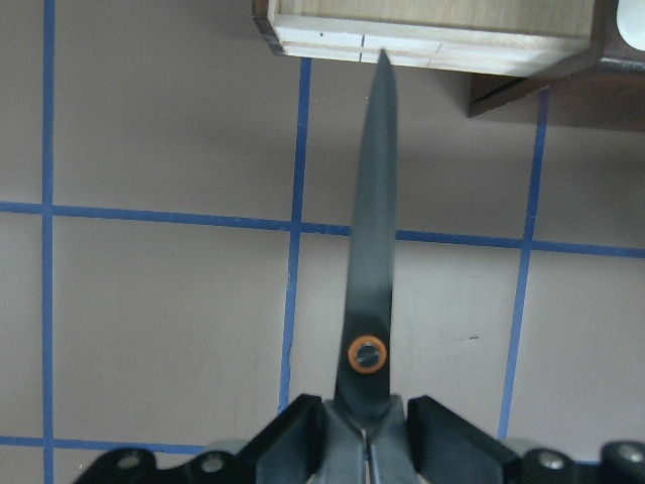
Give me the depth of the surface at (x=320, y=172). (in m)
0.460

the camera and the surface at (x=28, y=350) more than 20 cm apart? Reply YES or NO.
YES

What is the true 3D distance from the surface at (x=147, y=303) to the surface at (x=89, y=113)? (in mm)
190

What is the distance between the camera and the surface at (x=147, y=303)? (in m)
0.467

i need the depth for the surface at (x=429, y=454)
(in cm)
12.2

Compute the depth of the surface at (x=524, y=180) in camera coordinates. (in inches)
18.6

